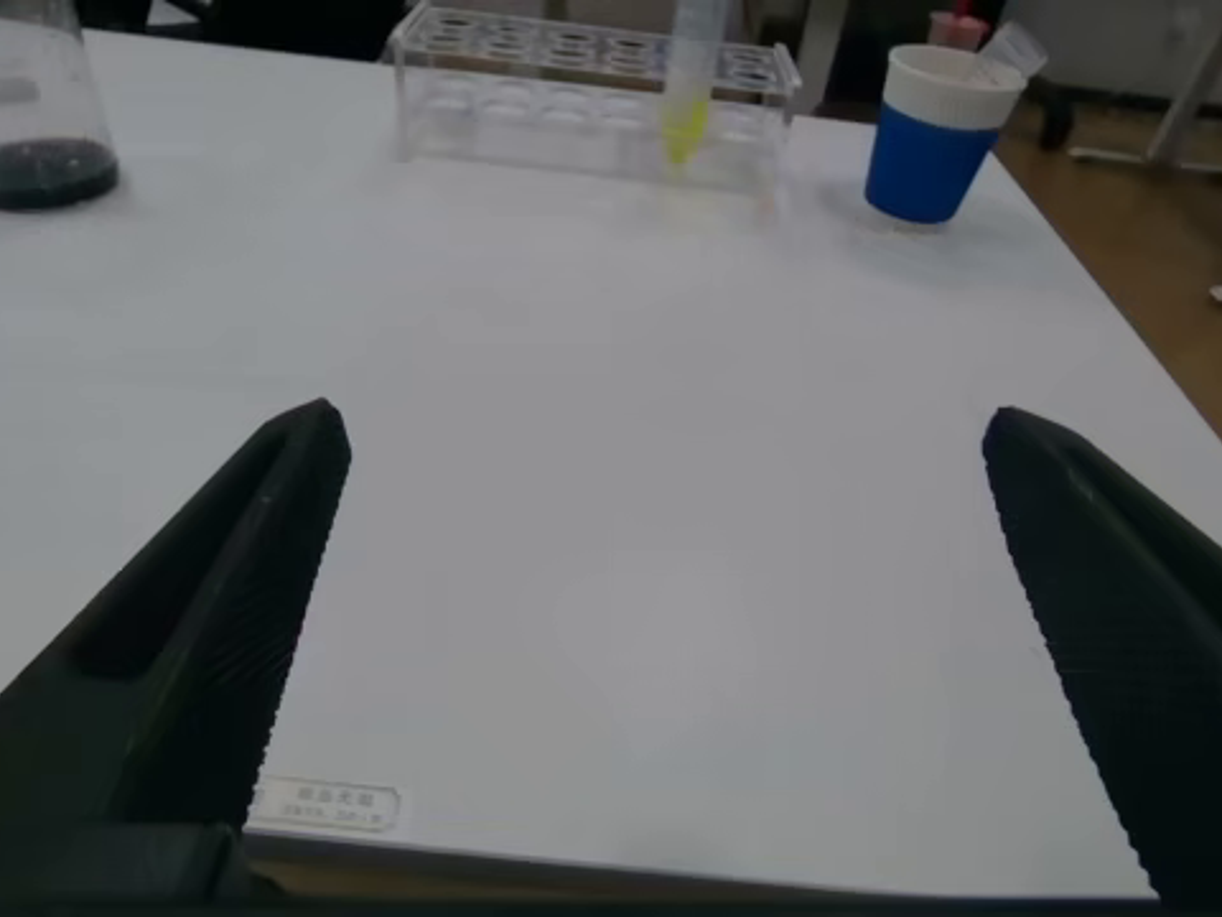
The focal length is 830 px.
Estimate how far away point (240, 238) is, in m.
0.431
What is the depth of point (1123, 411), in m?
0.395
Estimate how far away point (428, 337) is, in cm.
38.3
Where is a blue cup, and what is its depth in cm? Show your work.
Pixel: (953, 92)
Edge pixels: (907, 221), (964, 52)
Size in pixels = √((964 - 907)² + (221 - 52)²) = 178 px
True size ≈ 10.4 cm
Distance from the camera = focal length · true size / size in pixels = 830 · 10.4 / 178 = 48.5 cm
